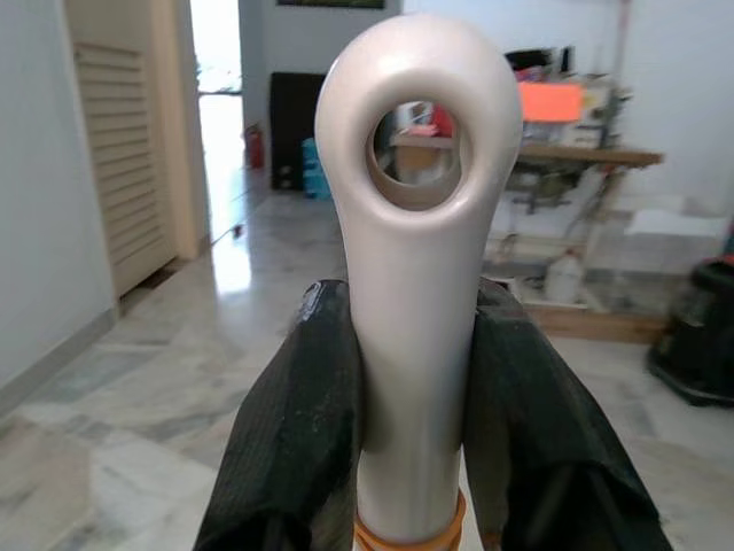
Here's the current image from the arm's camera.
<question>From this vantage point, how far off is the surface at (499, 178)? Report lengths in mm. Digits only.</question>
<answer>70</answer>
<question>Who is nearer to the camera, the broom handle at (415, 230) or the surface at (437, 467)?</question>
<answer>broom handle at (415, 230)</answer>
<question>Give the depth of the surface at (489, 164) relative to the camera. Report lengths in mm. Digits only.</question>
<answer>66</answer>
